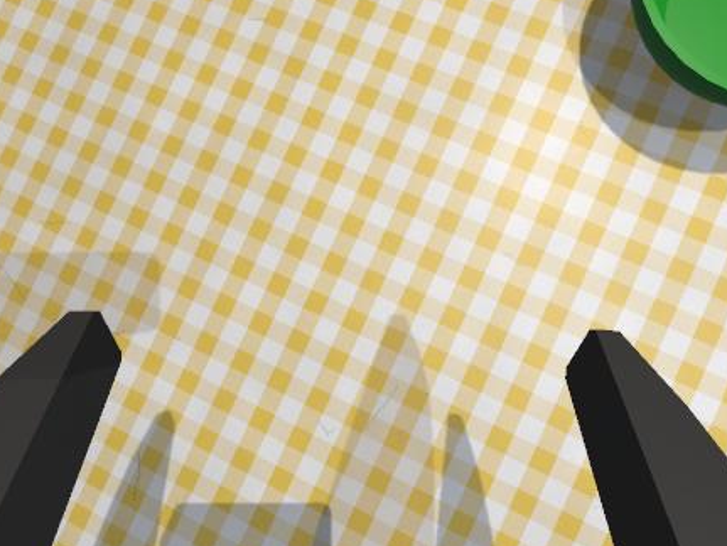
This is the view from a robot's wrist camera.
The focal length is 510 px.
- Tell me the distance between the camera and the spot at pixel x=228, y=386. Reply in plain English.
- The distance between the lens and the spot at pixel x=228, y=386 is 19.7 centimeters.
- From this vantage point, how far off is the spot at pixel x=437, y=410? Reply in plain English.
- The camera sees the spot at pixel x=437, y=410 at a depth of 18.8 centimeters.
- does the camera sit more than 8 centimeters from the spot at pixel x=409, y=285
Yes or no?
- yes
